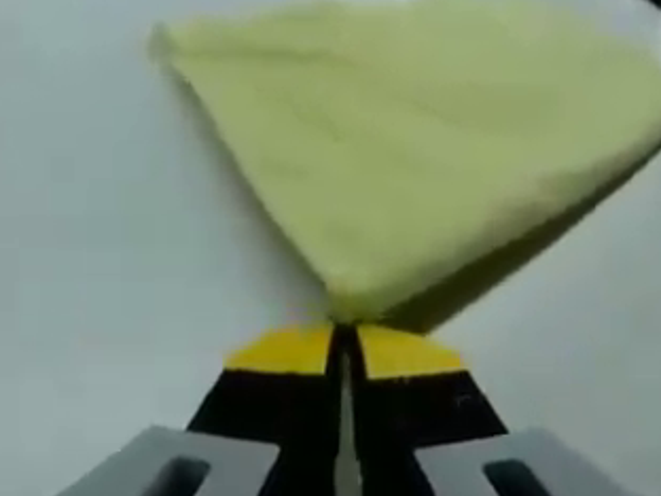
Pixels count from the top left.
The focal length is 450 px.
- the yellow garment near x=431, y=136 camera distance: 19.6 centimeters
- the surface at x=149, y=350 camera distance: 13.0 centimeters
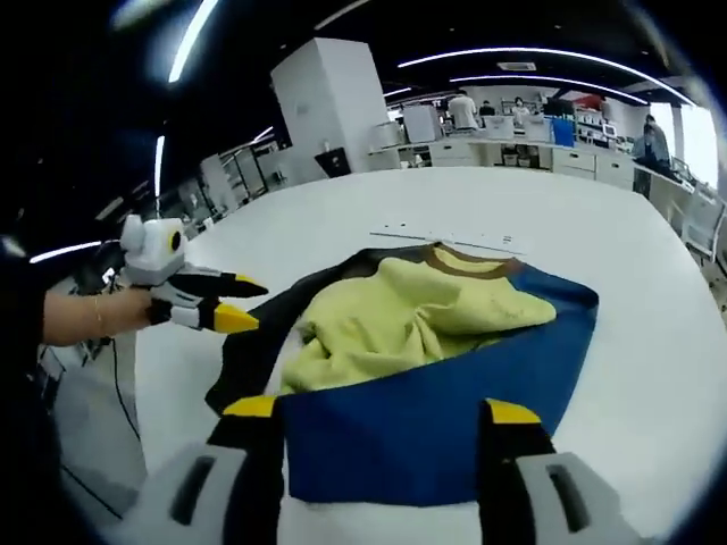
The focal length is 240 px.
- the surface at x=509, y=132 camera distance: 146.1 centimeters
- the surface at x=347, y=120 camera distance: 217.2 centimeters
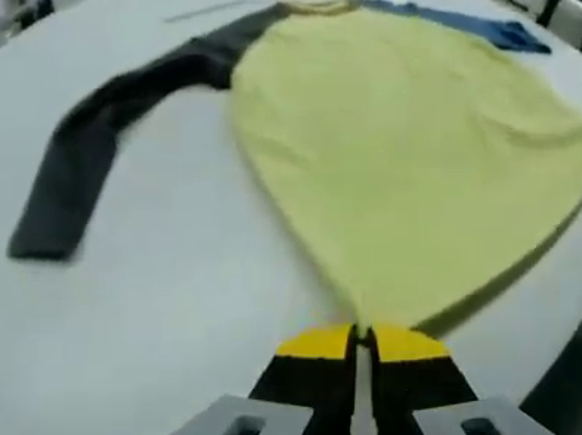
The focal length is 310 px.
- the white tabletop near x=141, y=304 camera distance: 16.1 centimeters
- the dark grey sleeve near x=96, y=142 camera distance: 22.9 centimeters
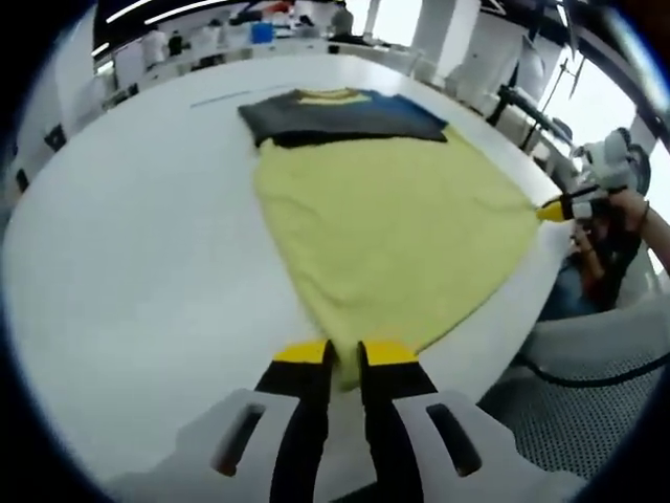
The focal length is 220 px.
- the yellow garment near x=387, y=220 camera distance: 18.2 centimeters
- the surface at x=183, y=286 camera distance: 12.5 centimeters
